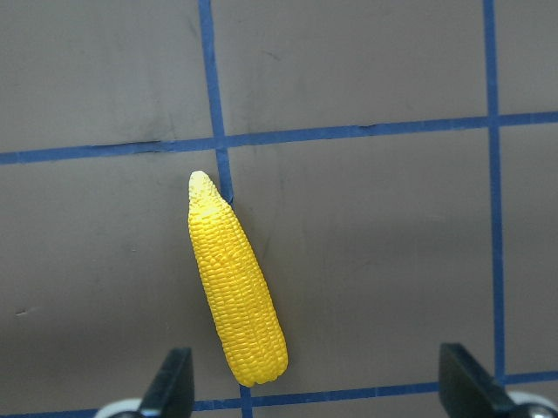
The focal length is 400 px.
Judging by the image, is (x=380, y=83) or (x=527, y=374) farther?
(x=527, y=374)

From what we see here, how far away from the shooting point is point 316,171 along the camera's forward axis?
13.97 inches

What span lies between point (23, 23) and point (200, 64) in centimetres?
15.2

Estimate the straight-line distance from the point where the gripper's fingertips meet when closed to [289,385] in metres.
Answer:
0.240

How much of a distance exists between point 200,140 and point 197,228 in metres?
0.080

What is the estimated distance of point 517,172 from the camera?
0.359 meters

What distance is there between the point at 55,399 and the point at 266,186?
277mm

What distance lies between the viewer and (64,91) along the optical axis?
343mm

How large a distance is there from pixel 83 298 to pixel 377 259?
0.267 m

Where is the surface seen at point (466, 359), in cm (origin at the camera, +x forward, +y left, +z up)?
(13.0, -6.0, -4.9)

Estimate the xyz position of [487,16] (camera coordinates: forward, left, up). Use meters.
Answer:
(0.345, -0.176, 0.164)

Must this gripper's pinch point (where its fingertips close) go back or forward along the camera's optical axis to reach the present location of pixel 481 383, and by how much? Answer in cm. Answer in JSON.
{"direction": "back", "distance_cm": 4.4}

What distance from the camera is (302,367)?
14.72 inches

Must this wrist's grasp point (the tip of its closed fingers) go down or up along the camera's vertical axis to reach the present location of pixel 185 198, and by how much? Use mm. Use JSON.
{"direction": "up", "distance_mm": 67}

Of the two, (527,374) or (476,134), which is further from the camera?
(527,374)

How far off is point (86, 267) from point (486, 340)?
370 mm

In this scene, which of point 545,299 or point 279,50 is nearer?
point 279,50

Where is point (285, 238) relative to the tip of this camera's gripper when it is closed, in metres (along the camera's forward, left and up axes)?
(0.201, 0.009, 0.032)

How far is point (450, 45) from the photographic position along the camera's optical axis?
34.6 centimetres

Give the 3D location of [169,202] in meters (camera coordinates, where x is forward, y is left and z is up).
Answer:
(0.355, 0.100, 0.005)

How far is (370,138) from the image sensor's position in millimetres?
353

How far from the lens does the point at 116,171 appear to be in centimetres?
35.1

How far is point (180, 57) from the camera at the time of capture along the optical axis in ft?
1.123

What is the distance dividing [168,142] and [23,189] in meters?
0.134

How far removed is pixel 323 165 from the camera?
0.354 m
